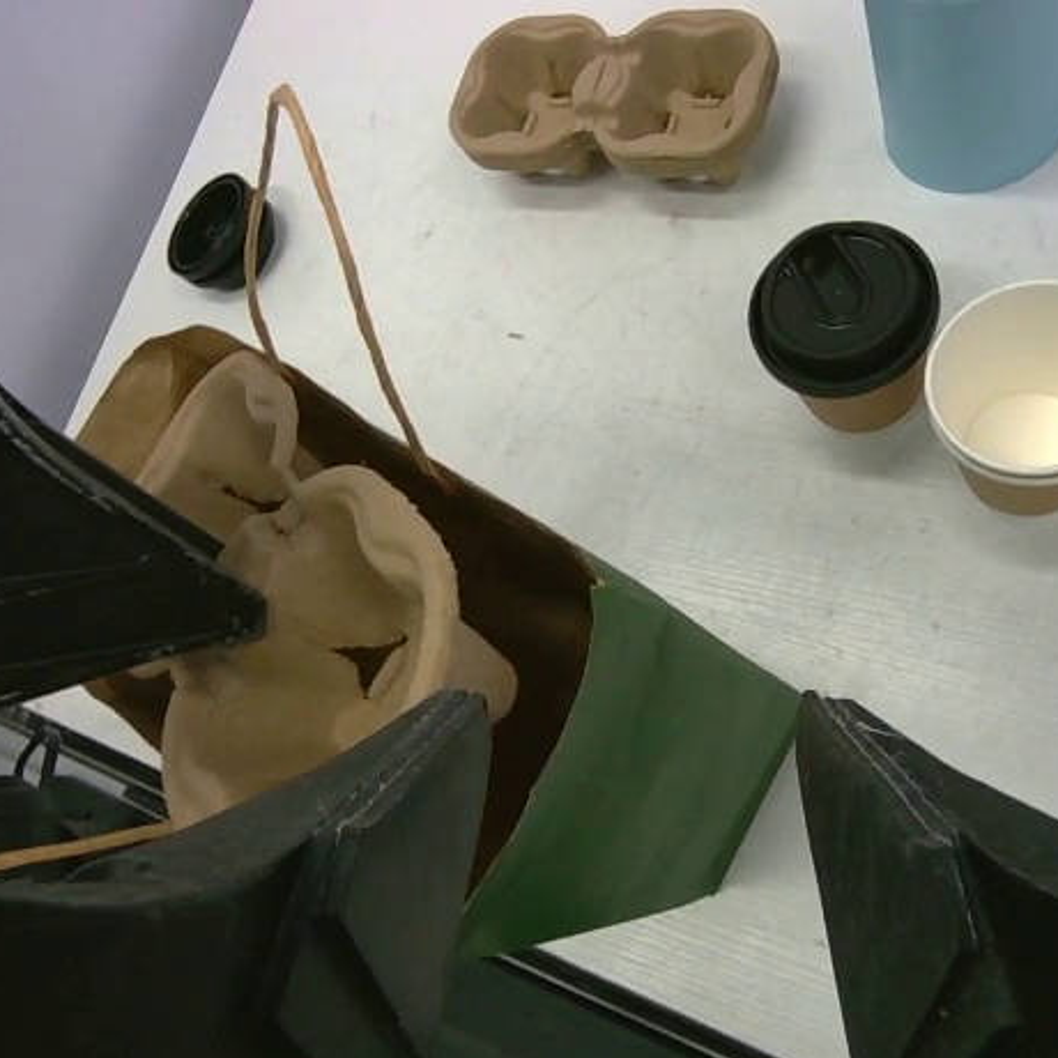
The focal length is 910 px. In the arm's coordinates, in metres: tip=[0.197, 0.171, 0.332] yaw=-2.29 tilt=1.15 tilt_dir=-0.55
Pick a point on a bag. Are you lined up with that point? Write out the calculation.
Bag: pixel (640, 737)
Where the gripper would land, going straight down: (865, 741)
Offset right in the picture ≈ -0.042 m
Offset up in the picture ≈ -0.006 m
Picture right, in the arm's axes = (cos(yaw), sin(yaw)) = (cos(-2.29), sin(-2.29)) = (-0.659, -0.752)
Picture up, in the arm's axes = (-sin(yaw), cos(yaw)) = (0.752, -0.659)
Move = offset right * picture right + offset up * picture up = -0.042 * (-0.659, -0.752) + (-0.006) * (0.752, -0.659) = (0.023, 0.036) m
Goal = tip + move = (0.197, 0.171) + (0.023, 0.036) = (0.220, 0.207) m
Length of the move = sqrt(0.023^2 + 0.036^2) = 0.043 m
Lined up (within 0.02 m)? 0.043 >= 0.02, so no
